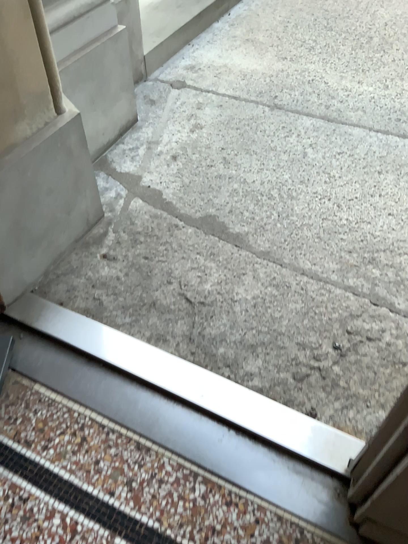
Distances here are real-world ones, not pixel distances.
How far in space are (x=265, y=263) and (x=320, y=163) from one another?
2.38 feet

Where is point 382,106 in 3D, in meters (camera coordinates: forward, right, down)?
(2.52, 0.99, -0.89)

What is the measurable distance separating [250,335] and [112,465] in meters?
0.58

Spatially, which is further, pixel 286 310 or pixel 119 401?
pixel 286 310

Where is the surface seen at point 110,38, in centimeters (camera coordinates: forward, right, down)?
(201, -41, -101)

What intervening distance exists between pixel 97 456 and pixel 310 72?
8.25ft

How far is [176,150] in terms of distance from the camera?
7.43 ft

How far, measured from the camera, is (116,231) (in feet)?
6.12

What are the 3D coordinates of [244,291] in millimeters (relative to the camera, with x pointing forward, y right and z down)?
(1642, 149, 90)

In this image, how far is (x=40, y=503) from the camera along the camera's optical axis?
3.84 ft

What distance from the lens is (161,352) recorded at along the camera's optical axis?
1459 millimetres

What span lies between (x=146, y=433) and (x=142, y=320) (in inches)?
15.7

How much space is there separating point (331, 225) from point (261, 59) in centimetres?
158

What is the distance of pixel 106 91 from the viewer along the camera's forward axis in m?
2.06

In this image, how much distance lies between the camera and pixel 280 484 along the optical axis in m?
1.19

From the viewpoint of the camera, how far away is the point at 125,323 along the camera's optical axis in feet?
5.11

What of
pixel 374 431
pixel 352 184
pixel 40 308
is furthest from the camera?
pixel 352 184

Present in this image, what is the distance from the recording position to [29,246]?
1537 mm

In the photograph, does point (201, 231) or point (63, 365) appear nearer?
point (63, 365)

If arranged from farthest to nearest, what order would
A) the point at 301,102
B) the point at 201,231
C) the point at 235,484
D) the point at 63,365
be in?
1. the point at 301,102
2. the point at 201,231
3. the point at 63,365
4. the point at 235,484

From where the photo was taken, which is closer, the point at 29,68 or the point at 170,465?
the point at 170,465

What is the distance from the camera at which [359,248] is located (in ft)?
5.87

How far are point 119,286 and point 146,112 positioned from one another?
126cm
